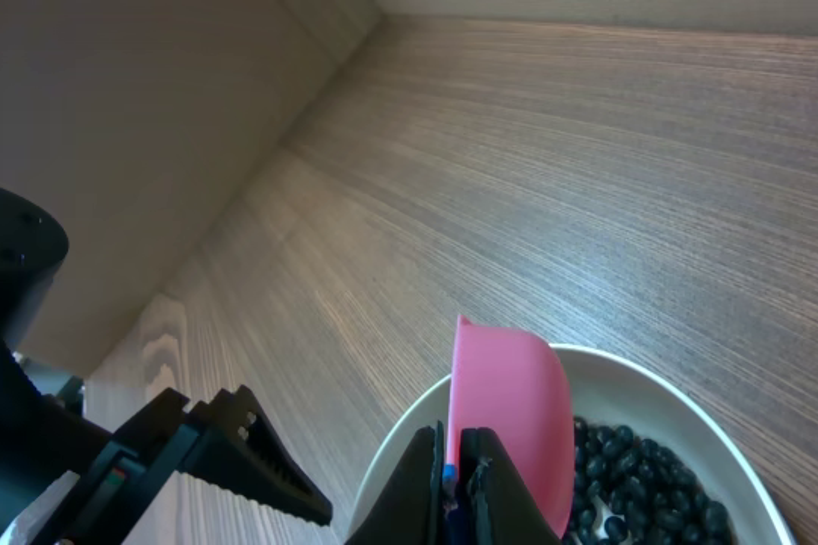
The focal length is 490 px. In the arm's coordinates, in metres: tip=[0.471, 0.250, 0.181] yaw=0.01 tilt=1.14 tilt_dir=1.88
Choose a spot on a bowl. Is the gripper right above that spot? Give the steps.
Bowl: at (623, 394)
Going straight down, the gripper lands at: (651, 535)
Offset right in the picture ≈ 0.005 m, after correcting for the viewing angle (in raw pixels, the point is left of the landing spot)
Offset up in the picture ≈ 0.048 m
Picture right, in the arm's axes = (cos(yaw), sin(yaw)) = (cos(0.01), sin(0.01)) = (1.000, 0.010)
Picture up, in the arm's axes = (-sin(yaw), cos(yaw)) = (-0.010, 1.000)
Move = offset right · picture right + offset up · picture up = 0.005 · (1.000, 0.010) + 0.048 · (-0.010, 1.000) = (0.005, 0.048) m
Target = tip + move = (0.471, 0.250) + (0.005, 0.048) = (0.476, 0.298) m
Distance to move = √(0.005² + 0.048²) = 0.048 m
Lined up (within 0.02 m)? 0.048 ≥ 0.02, so no
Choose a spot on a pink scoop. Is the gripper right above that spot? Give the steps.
Pink scoop: at (509, 380)
Going straight down, the gripper lands at: (651, 535)
Offset right in the picture ≈ 0.002 m
Offset up in the picture ≈ 0.021 m
Picture right, in the arm's axes = (cos(yaw), sin(yaw)) = (cos(0.01), sin(0.01)) = (1.000, 0.010)
Picture up, in the arm's axes = (-sin(yaw), cos(yaw)) = (-0.010, 1.000)
Move = offset right · picture right + offset up · picture up = 0.002 · (1.000, 0.010) + 0.021 · (-0.010, 1.000) = (0.002, 0.021) m
Target = tip + move = (0.471, 0.250) + (0.002, 0.021) = (0.473, 0.271) m
Distance to move = √(0.002² + 0.021²) = 0.021 m
Lined up (within 0.02 m)? 0.021 ≥ 0.02, so no
